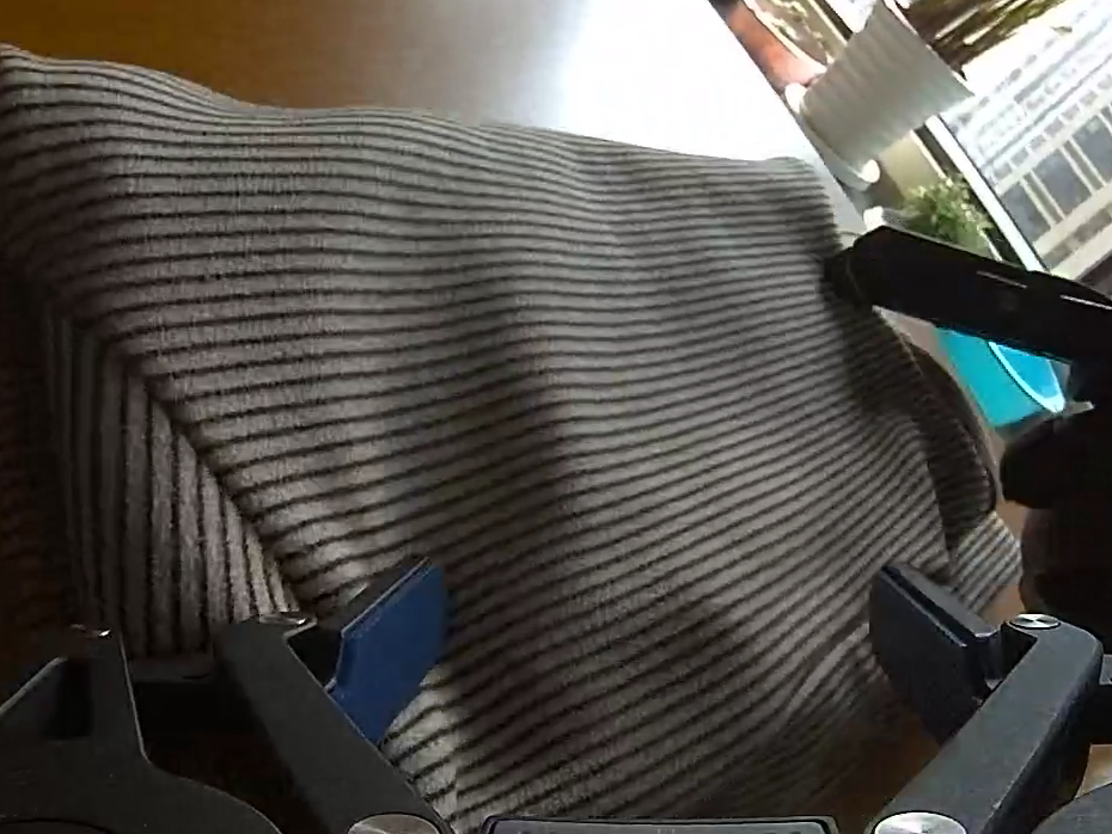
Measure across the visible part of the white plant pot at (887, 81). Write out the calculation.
Real span ≈ 25.6 cm
Edge pixels: (839, 52), (910, 130)
Span in pixels = √((910 - 839)² + (130 - 52)²) = 105 px
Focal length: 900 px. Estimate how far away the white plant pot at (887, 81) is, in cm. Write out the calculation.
Depth = focal length · real span / span in pixels = 900 · 25.6 / 105 = 219.4 cm
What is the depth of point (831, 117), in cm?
210.1
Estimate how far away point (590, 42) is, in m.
0.406
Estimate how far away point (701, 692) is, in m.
0.151
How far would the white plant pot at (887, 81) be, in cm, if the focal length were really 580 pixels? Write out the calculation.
Depth = focal length · real span / span in pixels = 580 · 25.6 / 105 = 141.4 cm
